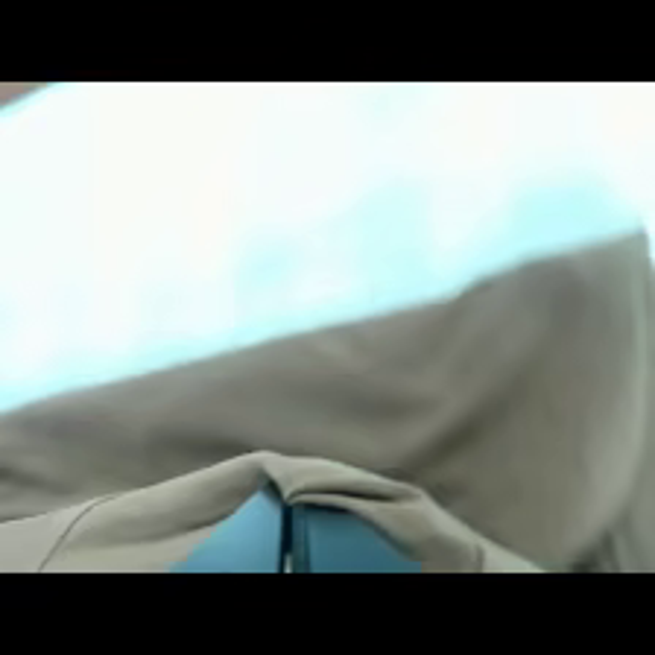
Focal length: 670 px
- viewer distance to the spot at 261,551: 14.1 cm
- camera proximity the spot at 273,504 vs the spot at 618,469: the spot at 273,504
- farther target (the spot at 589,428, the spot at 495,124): the spot at 495,124
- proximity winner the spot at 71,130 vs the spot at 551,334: the spot at 551,334
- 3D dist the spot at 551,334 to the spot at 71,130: 37.8 cm
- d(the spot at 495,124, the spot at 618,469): 17.1 cm
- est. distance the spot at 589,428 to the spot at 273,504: 17.3 cm
